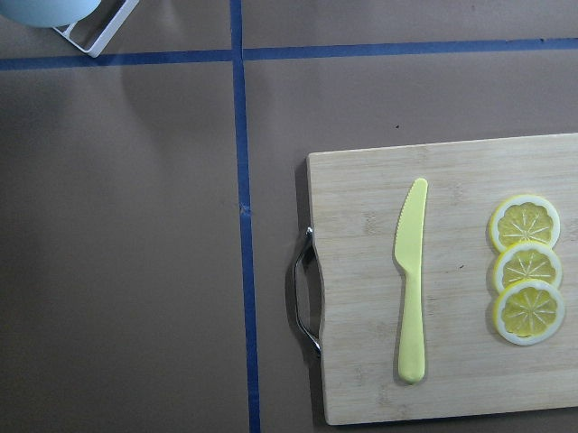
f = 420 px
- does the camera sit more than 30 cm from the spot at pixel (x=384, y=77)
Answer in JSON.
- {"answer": true}
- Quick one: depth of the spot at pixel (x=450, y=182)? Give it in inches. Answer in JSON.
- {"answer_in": 13.9}
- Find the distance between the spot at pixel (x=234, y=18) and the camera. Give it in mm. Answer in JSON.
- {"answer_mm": 358}
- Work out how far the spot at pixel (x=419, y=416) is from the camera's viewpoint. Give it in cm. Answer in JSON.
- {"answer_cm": 36.0}
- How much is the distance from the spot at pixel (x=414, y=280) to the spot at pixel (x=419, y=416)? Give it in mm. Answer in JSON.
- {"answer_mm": 118}
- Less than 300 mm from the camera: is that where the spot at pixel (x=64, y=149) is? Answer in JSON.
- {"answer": false}
